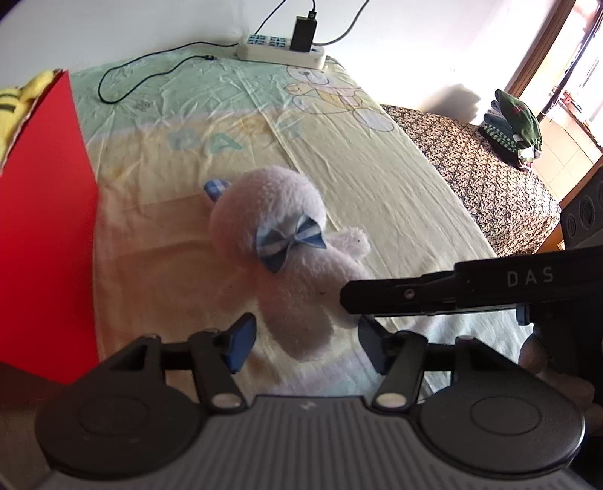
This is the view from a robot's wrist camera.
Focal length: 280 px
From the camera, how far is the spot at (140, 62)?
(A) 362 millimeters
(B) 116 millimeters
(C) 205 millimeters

(A)

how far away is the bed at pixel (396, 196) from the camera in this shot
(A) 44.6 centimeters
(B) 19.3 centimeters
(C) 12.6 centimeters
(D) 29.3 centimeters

(D)

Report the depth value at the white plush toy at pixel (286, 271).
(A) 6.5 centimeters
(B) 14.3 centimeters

(B)

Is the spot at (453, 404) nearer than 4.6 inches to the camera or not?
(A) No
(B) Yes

(B)

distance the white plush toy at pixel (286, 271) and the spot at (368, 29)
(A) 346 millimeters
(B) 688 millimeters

(B)

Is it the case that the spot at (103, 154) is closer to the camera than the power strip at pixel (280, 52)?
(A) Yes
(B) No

(A)

